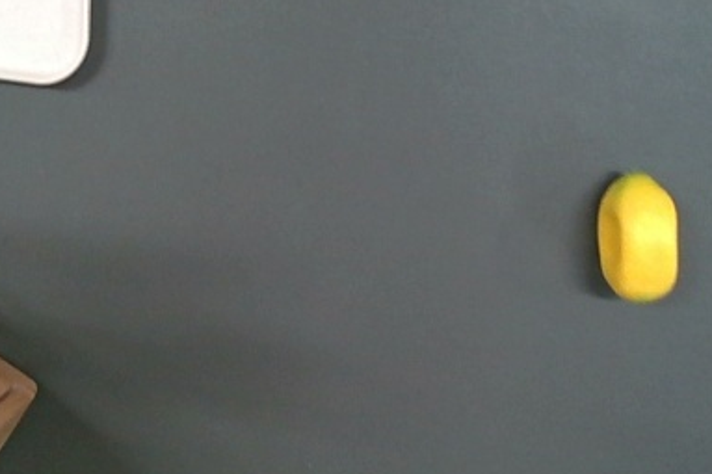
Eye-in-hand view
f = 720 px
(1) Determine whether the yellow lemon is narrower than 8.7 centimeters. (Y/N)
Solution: Y
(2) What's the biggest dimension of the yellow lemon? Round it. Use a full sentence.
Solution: At full length, the yellow lemon measures close to 8 centimeters.
